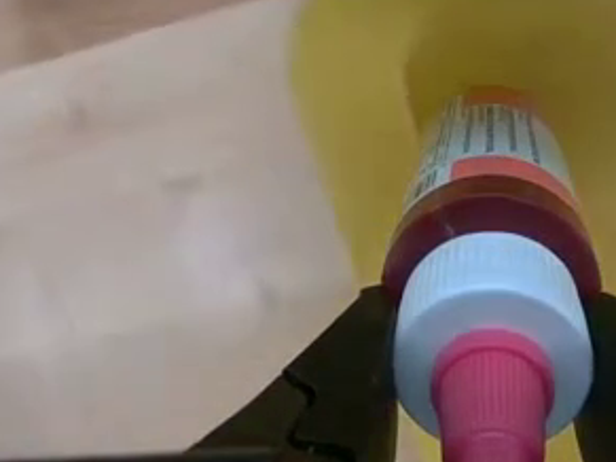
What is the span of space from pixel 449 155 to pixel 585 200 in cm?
9.2

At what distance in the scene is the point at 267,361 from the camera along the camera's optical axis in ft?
0.76

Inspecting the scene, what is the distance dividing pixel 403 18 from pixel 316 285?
8.5 centimetres

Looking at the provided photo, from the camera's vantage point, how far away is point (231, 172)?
218 mm

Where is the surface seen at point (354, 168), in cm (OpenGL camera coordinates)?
(1.4, 1.9, -20.7)

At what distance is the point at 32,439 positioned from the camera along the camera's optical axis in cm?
26.5

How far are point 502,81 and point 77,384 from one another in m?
0.17

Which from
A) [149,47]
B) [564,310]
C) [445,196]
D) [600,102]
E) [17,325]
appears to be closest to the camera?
[564,310]

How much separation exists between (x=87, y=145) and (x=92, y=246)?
33 millimetres

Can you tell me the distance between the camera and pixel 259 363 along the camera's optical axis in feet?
0.76

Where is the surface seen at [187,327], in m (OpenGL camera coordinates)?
(-0.038, -0.031, -0.236)

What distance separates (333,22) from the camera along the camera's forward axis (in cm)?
19.8

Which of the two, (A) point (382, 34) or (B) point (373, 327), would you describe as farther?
(A) point (382, 34)

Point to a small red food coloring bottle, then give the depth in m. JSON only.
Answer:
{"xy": [483, 193], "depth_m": 0.104}

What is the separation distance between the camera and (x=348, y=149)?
206 mm

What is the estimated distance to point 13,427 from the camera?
266mm

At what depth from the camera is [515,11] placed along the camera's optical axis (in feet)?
0.61

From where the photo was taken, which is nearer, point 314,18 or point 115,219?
point 314,18
